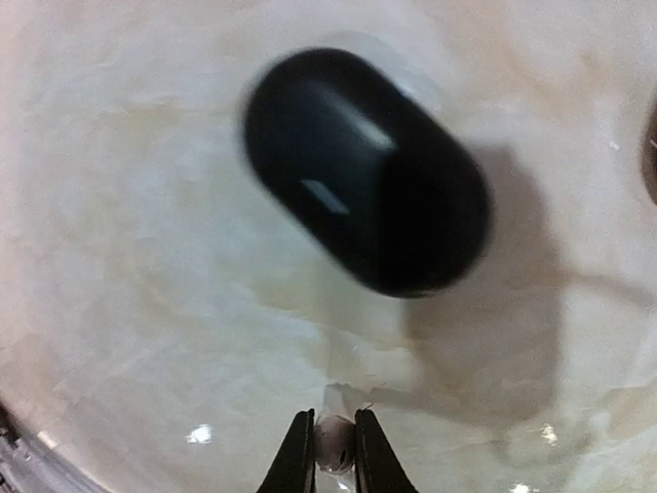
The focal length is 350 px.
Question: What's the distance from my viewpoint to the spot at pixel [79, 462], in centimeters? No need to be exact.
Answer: The camera is 21cm from the spot at pixel [79, 462].

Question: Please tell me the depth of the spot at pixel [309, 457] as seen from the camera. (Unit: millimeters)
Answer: Approximately 68mm.

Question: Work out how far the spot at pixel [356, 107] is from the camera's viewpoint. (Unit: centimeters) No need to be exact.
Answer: Approximately 7cm.

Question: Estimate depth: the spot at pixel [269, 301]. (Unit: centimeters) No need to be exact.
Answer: 11cm or so.

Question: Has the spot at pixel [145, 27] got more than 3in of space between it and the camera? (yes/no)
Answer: Yes.

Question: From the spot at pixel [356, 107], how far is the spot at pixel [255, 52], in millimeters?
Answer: Close to 48mm.

